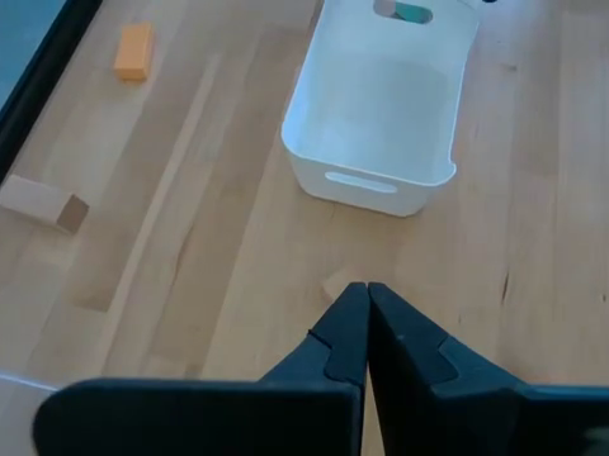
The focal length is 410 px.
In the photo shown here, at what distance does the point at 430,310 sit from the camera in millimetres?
352

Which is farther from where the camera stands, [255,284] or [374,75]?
[374,75]

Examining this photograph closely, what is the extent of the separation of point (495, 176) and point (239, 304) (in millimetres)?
277

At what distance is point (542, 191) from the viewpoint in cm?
39.2

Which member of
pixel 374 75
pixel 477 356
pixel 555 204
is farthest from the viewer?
pixel 374 75

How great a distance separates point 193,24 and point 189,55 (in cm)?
4.6

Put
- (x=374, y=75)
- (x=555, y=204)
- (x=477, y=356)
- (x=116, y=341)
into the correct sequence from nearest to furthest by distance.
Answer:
(x=477, y=356)
(x=116, y=341)
(x=555, y=204)
(x=374, y=75)

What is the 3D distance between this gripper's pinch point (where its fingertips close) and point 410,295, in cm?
26.3

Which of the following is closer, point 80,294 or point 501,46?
point 80,294

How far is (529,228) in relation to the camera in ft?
1.240

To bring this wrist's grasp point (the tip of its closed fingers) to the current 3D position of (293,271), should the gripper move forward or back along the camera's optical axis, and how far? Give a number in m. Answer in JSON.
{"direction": "forward", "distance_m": 0.260}

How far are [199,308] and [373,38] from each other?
1.089 feet

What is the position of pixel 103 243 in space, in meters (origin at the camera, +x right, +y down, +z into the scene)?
(-0.183, 0.015, 0.384)

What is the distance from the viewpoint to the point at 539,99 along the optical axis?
43.4cm

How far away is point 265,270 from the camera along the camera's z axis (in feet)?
1.213

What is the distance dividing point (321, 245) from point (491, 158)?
0.197 metres

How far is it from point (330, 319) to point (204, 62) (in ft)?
1.459

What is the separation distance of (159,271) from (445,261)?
25.8 cm

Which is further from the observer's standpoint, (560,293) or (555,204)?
(555,204)

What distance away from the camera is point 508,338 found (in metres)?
0.340

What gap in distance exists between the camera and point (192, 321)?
35.5cm

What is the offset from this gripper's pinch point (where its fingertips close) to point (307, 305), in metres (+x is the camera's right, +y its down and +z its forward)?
(-0.013, 0.048, 0.248)

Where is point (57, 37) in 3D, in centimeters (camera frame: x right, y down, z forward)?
(-27.1, -21.0, 46.6)

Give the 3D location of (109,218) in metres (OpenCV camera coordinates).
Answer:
(-0.181, -0.009, 0.393)

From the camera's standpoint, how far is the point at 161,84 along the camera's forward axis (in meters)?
0.451

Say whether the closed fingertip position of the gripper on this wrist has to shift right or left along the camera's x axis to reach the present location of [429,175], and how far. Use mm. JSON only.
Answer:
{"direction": "right", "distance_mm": 105}

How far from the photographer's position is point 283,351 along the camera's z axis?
1.126ft
